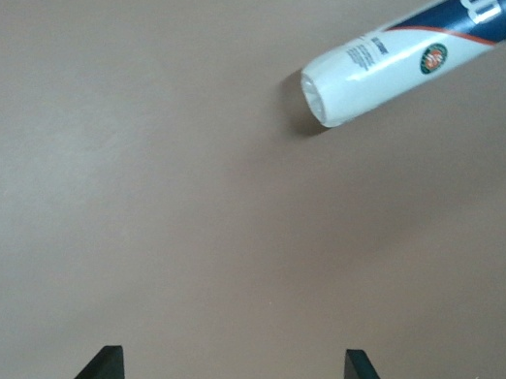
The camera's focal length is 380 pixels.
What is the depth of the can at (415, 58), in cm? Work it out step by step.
True size: about 6.8 cm
Edges: (397, 20), (427, 81)
Apparent size = sqrt((427 - 397)^2 + (81 - 20)^2) = 68 px
Depth = focal length * true size / apparent size = 380 * 6.8 / 68 = 38.0 cm
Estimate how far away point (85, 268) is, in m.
0.468
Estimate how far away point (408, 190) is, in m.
0.492
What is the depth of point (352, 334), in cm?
55.3
